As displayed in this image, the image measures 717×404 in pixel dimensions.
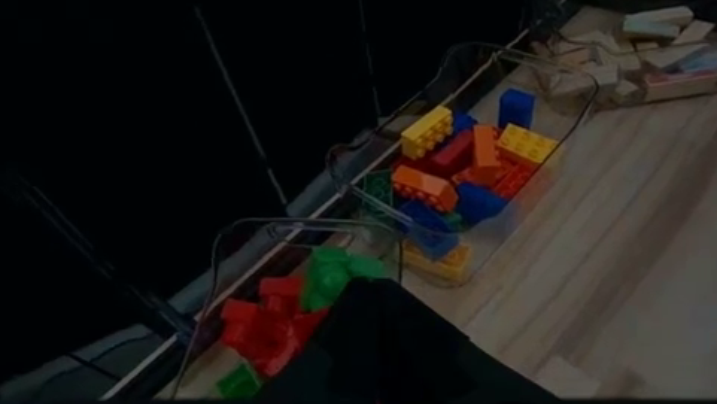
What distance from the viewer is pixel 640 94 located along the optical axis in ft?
2.032

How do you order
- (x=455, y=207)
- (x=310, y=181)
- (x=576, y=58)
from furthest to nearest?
1. (x=310, y=181)
2. (x=576, y=58)
3. (x=455, y=207)

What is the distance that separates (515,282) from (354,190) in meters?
0.189

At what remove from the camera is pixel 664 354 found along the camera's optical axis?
0.416 metres

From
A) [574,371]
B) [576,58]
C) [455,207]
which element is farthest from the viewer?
[576,58]

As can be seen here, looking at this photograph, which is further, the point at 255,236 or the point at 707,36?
the point at 707,36

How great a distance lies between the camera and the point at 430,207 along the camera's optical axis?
0.498 meters

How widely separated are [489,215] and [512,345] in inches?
5.28

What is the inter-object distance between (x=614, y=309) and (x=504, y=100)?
0.250 m

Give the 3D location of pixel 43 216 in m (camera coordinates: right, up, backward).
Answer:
(-0.788, -0.037, -1.158)

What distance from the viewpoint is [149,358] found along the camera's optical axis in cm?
45.6

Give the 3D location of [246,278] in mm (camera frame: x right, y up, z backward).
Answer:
(-117, -79, -494)

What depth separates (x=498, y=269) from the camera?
0.494 meters

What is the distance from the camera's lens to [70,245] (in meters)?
1.241

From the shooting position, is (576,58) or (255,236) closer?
(255,236)

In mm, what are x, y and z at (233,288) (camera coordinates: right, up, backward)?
(-129, -89, -487)

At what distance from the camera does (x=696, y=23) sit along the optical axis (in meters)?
0.665

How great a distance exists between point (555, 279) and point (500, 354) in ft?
0.322

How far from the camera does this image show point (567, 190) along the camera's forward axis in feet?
1.801

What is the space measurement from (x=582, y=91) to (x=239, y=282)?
476 mm

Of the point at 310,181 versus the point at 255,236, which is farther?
the point at 310,181

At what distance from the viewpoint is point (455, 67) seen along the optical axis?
0.585 meters

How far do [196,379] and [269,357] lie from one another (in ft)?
0.258
